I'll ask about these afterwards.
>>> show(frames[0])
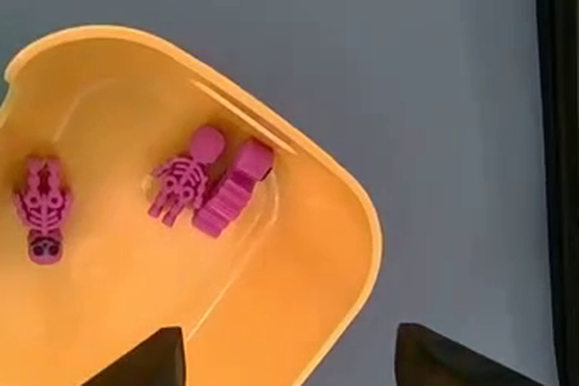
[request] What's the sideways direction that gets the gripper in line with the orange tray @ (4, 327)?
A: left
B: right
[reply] A
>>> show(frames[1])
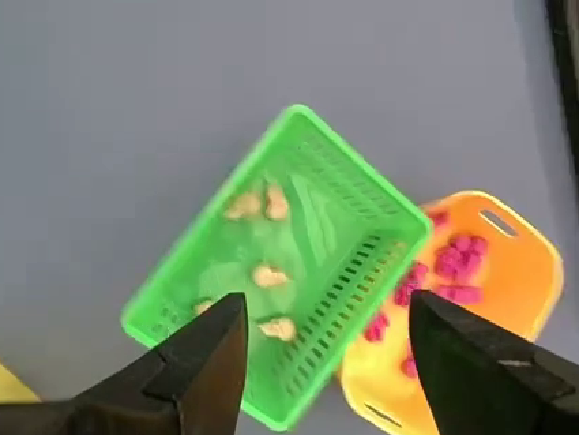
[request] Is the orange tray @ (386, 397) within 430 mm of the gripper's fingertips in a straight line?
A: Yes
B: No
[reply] A
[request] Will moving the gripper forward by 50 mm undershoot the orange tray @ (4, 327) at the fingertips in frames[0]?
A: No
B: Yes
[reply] B
